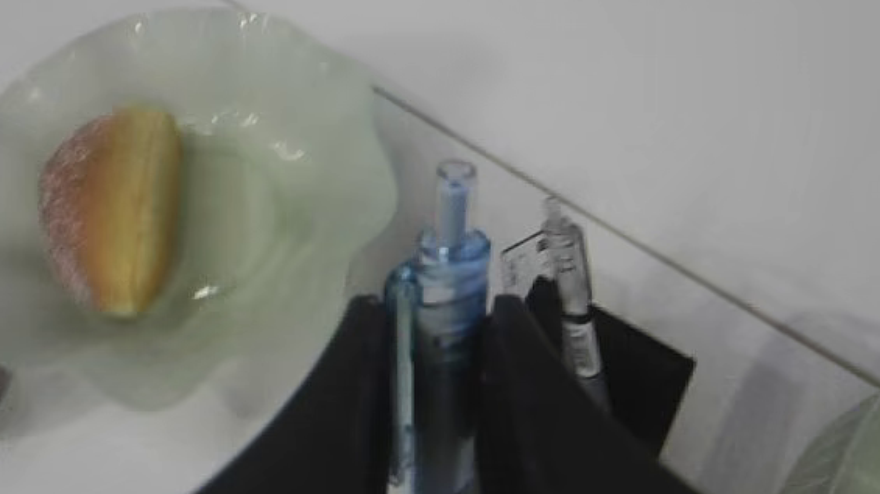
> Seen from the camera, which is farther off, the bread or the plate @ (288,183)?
the plate
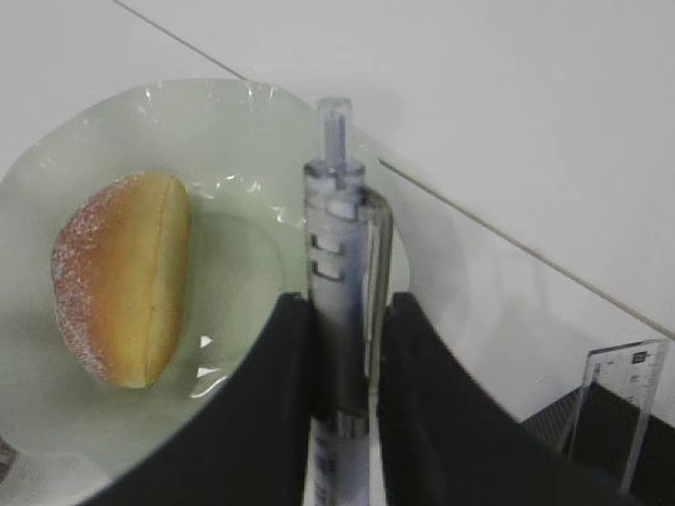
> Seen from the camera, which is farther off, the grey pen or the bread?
the bread
